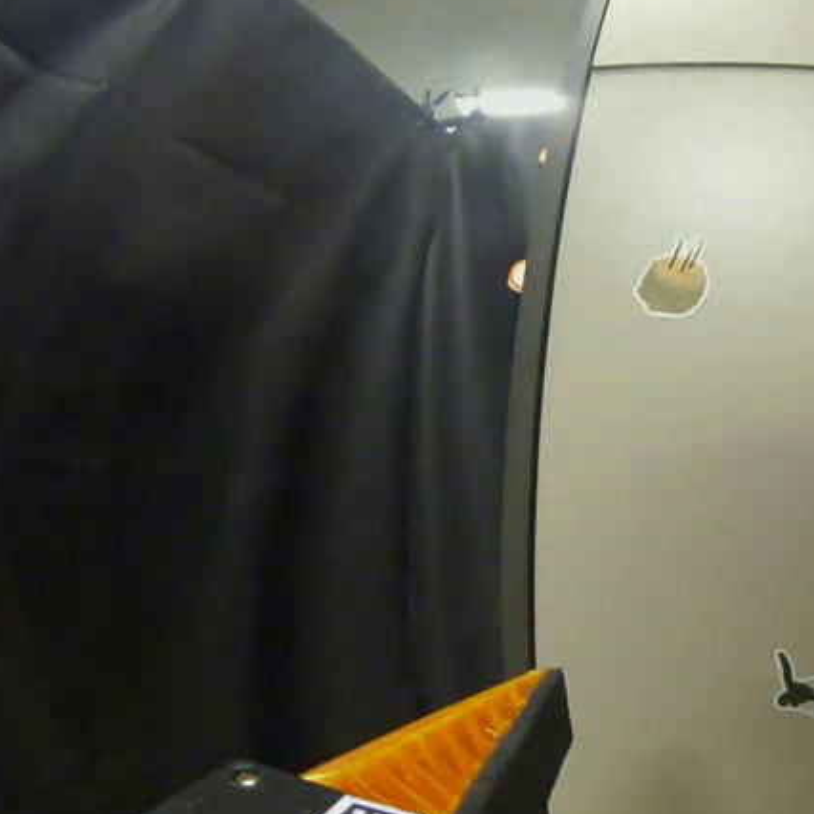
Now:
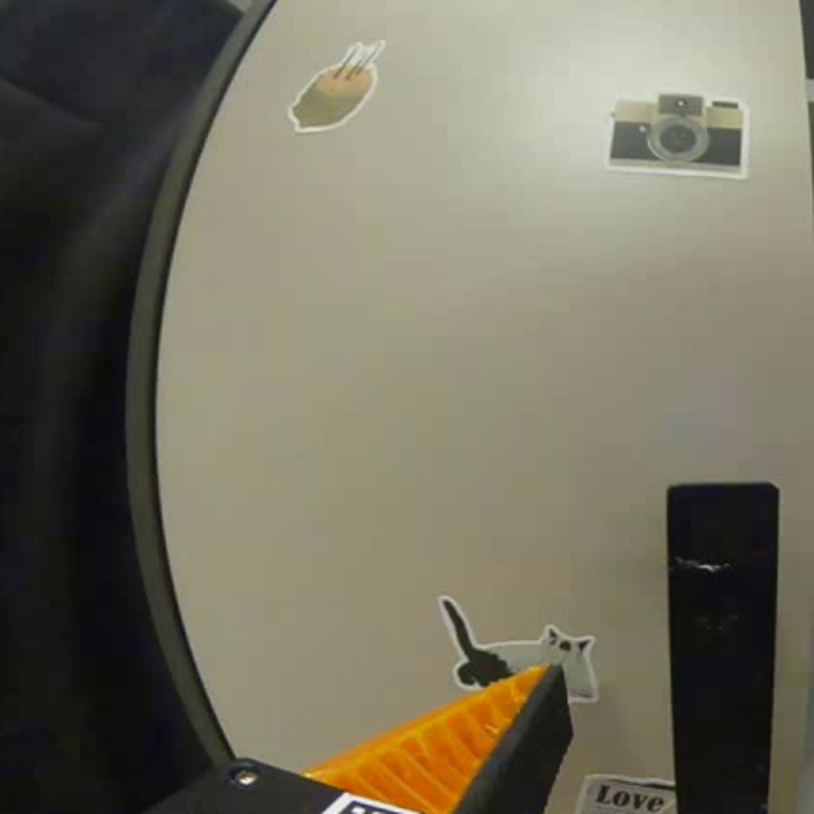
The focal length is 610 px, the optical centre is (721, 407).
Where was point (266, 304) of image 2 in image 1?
[644, 451]
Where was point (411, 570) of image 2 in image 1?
[751, 631]
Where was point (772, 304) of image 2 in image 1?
out of view
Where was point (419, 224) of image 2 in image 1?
[763, 403]
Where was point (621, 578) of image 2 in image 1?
out of view
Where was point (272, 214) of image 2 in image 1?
[639, 384]
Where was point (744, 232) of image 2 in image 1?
out of view
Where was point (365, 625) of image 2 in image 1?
[707, 669]
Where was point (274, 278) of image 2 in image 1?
[649, 432]
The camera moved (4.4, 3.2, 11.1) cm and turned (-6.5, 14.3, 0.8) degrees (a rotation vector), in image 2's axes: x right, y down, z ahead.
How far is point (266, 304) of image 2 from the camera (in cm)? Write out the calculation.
Same point in image 1: (644, 451)
Lens distortion: too large to triangulate
Depth ≈ 15.9 cm
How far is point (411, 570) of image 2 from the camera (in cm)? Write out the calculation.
Same point in image 1: (751, 631)
Lens distortion: too large to triangulate
Depth ≈ 17.0 cm
